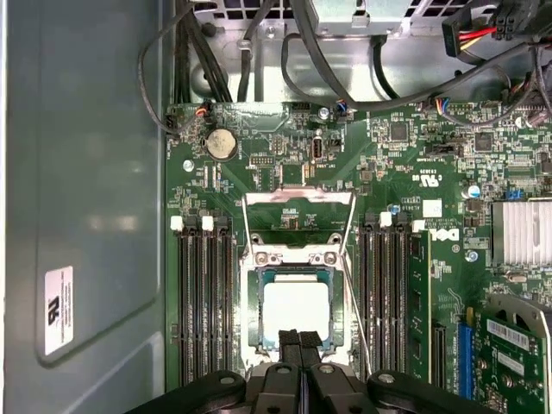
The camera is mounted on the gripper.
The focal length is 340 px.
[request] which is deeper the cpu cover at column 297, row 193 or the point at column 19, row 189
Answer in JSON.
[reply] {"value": "cpu cover at column 297, row 193"}
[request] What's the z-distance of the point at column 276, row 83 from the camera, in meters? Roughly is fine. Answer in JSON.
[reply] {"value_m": 0.25}
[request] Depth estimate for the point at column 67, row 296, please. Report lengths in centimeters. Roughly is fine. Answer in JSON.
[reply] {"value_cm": 13}
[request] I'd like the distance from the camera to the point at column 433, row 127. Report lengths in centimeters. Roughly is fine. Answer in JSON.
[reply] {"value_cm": 24}
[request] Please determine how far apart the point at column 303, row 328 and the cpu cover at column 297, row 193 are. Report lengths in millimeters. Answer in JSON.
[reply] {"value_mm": 90}
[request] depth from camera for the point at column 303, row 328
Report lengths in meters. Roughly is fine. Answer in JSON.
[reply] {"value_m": 0.23}
